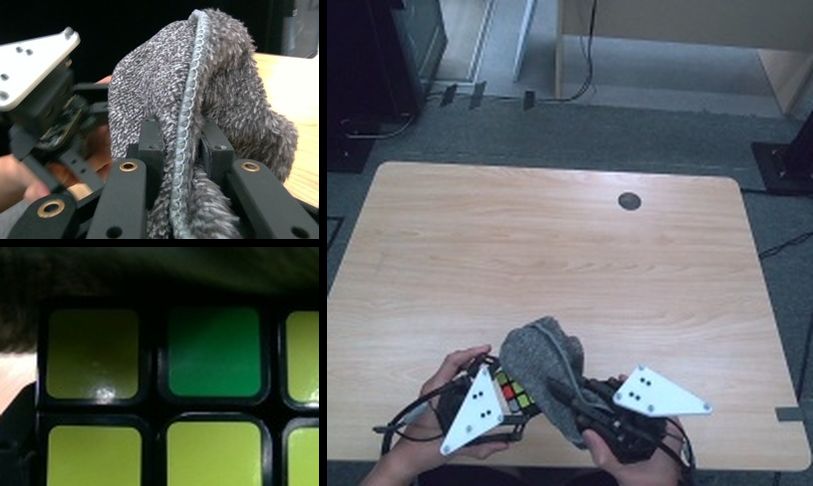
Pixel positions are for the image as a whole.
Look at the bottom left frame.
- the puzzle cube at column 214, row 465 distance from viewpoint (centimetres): 7
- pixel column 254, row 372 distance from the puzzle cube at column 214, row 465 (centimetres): 2
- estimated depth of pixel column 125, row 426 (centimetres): 7
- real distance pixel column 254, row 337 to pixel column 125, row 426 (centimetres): 3
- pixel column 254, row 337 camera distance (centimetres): 8
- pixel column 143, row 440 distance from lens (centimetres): 7
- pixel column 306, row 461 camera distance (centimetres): 7
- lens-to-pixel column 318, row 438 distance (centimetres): 7
